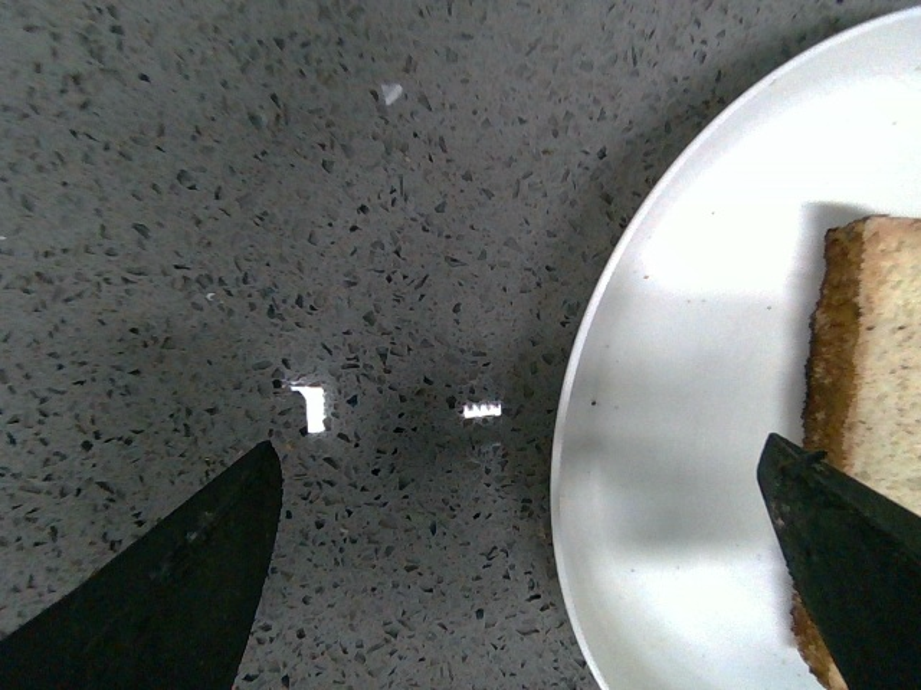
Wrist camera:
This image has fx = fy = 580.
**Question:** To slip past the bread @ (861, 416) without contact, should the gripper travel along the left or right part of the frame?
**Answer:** left

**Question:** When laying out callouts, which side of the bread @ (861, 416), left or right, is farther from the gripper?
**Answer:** right

